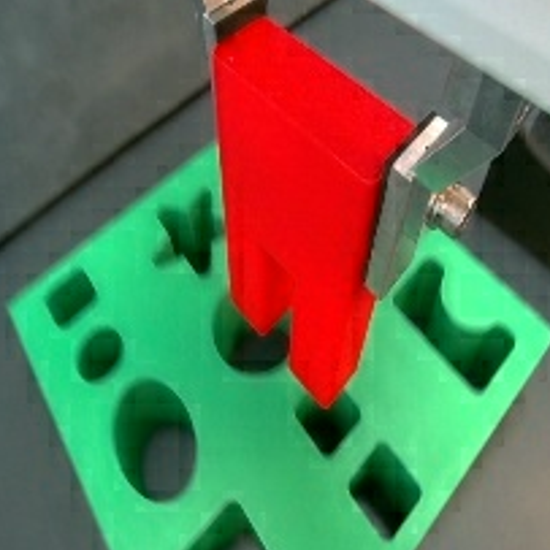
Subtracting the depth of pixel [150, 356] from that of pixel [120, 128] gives 145 millimetres.
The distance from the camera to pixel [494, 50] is 66 millimetres.
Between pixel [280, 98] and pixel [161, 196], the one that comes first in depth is pixel [280, 98].
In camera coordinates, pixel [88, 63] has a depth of 367 millimetres.
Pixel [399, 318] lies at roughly 243 millimetres from the camera.
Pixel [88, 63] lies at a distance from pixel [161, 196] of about 146 millimetres.
